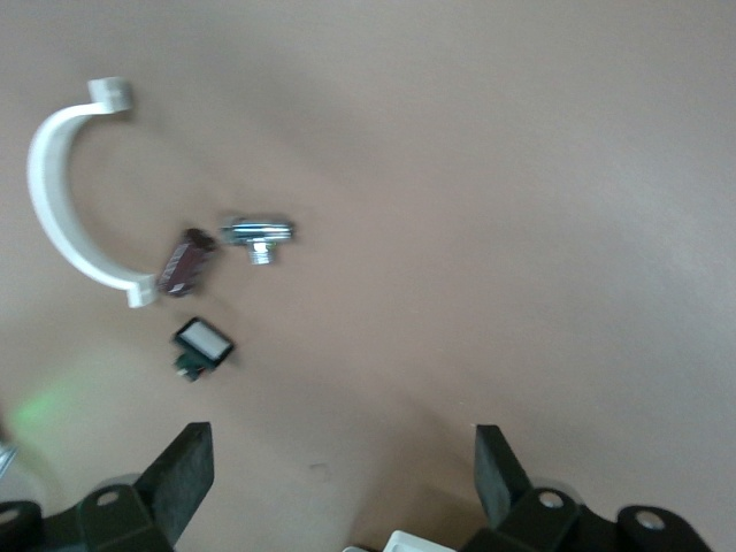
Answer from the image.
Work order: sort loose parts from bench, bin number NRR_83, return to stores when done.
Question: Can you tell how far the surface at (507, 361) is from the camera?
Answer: approximately 387mm

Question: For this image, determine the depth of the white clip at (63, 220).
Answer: approximately 411mm

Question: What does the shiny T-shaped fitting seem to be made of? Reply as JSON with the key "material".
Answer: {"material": "metal"}

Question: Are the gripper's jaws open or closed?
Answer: Open

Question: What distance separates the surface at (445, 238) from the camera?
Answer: approximately 358mm

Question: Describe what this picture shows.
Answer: A few small items, including a curved white piece, a dark maroon cylinder, a shiny T-shaped fitting and a small dark part with a pale rectangular face, lie on a plain beige-grey surface in front of a black gripper.

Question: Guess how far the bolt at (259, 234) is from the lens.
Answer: approximately 369mm

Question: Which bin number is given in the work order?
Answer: The bin number is NRR_83.

